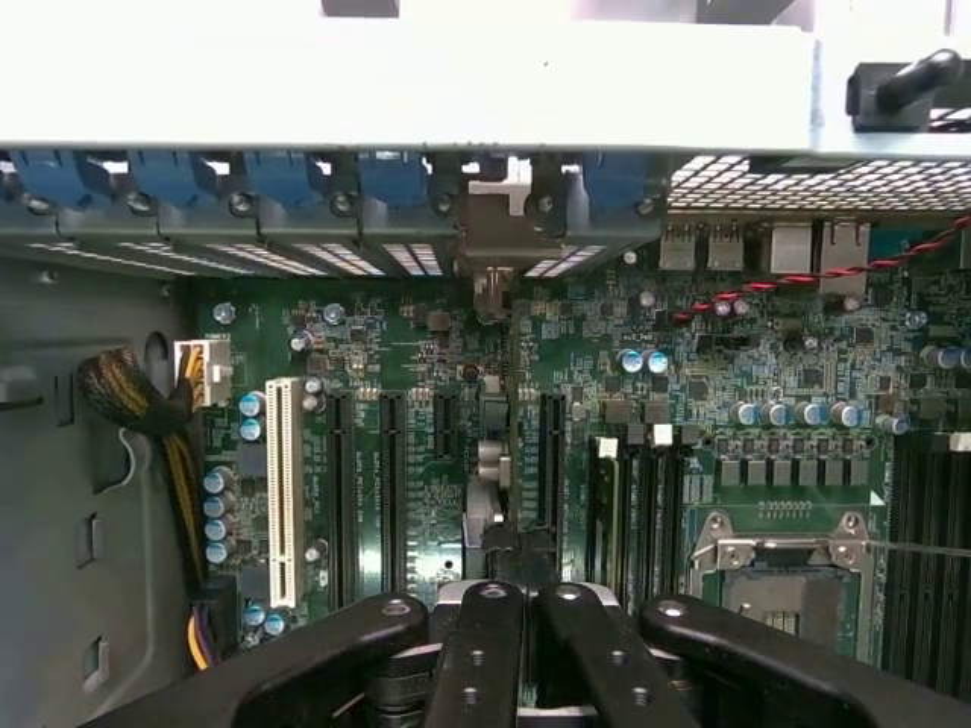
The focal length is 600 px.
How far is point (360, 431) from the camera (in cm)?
23.1
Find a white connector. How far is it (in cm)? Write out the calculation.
Pixel: (284, 416)
Opposite edges: (283, 378), (287, 605)
Size in pixels = sqrt((287 - 283)^2 + (605 - 378)^2) = 227 px
Real size ≈ 8.5 cm
Depth = focal length * real size / size in pixels = 600 * 8.5 / 227 = 22.5 cm
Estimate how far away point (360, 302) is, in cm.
22.9
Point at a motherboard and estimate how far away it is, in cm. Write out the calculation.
Pixel: (709, 454)
Opposite edges: (204, 443), (898, 460)
Size in pixels = sqrt((898 - 204)^2 + (460 - 443)^2) = 694 px
Real size ≈ 27.5 cm
Depth = focal length * real size / size in pixels = 600 * 27.5 / 694 = 23.8 cm
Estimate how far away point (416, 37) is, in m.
0.078
